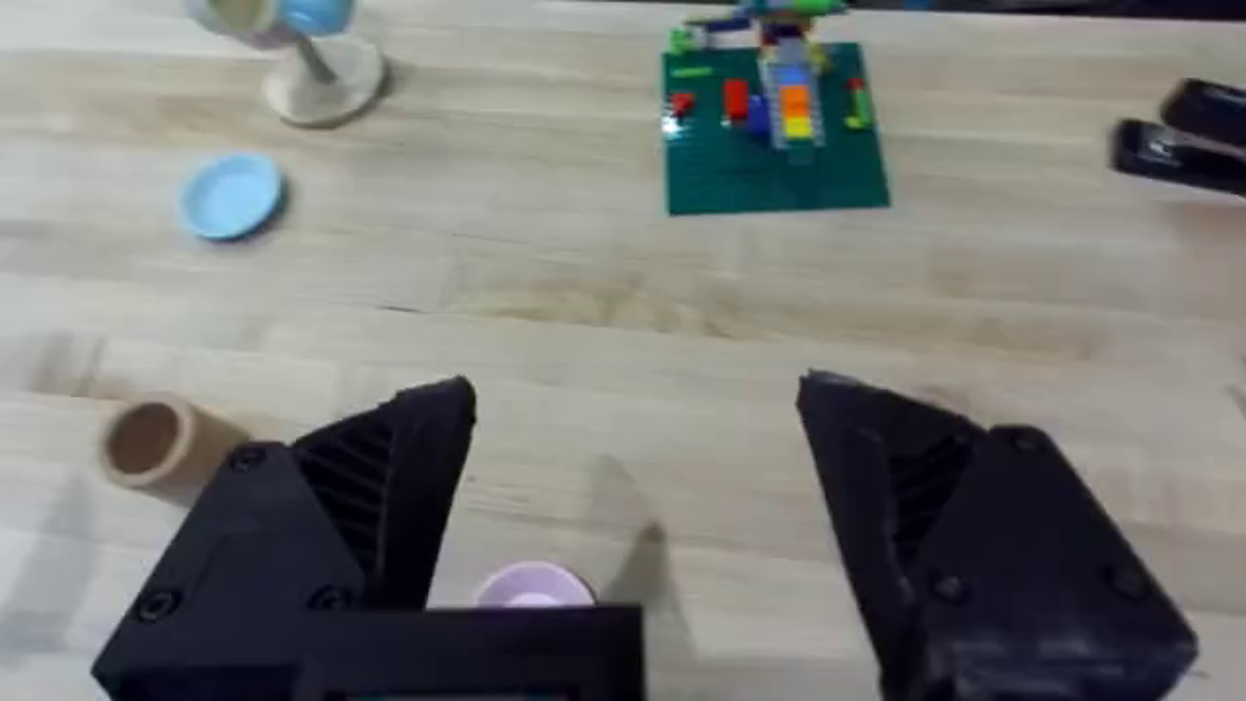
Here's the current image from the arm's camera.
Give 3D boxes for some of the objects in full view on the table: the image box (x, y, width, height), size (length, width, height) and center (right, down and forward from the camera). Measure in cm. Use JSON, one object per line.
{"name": "brown cardboard tube", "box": [99, 393, 150, 109], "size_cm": [6.5, 5.5, 5.8], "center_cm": [-27.3, 6.4, 44.4]}

